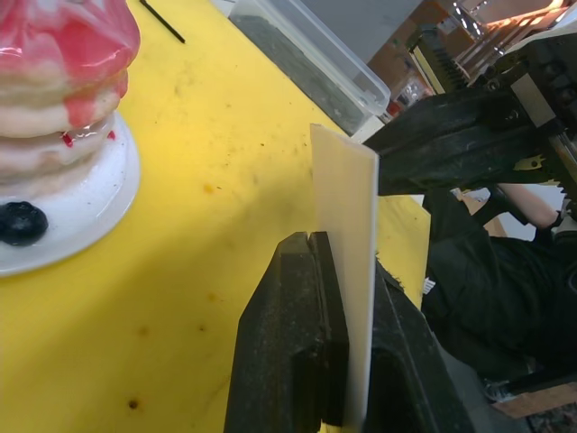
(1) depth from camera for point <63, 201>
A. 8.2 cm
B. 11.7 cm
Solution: B. 11.7 cm
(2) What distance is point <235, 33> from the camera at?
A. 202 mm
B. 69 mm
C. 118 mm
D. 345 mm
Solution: D. 345 mm
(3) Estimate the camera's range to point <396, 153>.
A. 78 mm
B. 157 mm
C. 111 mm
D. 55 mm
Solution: C. 111 mm
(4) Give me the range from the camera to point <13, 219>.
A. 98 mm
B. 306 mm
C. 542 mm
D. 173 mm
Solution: A. 98 mm
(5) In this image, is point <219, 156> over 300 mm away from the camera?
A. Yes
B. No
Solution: B. No
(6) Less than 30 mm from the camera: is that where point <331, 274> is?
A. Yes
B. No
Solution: B. No
